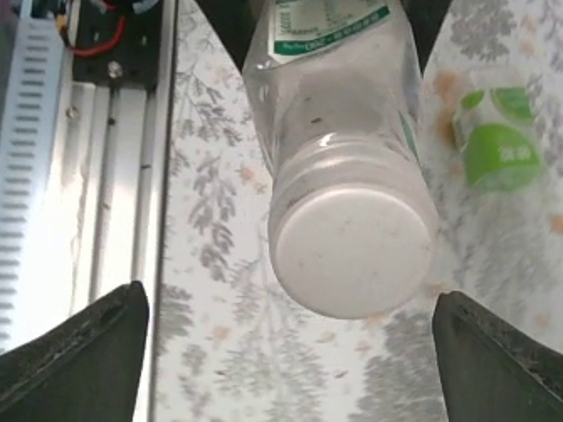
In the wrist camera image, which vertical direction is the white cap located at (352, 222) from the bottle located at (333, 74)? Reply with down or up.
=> down
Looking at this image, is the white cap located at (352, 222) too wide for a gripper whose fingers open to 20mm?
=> Yep
